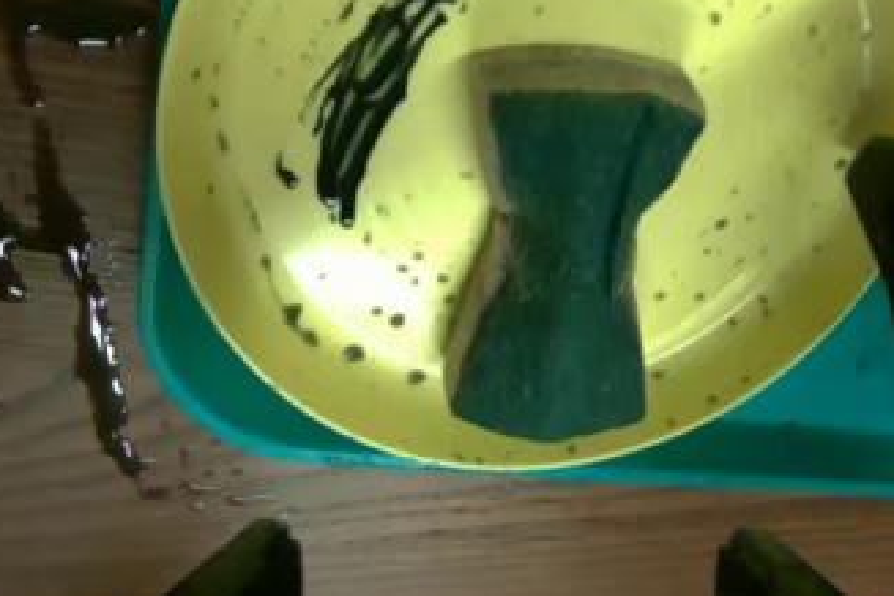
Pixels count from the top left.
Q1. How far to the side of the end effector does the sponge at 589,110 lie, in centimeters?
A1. 1.8 centimeters to the right.

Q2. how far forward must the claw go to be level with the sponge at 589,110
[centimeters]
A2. Close to 11.5 centimeters.

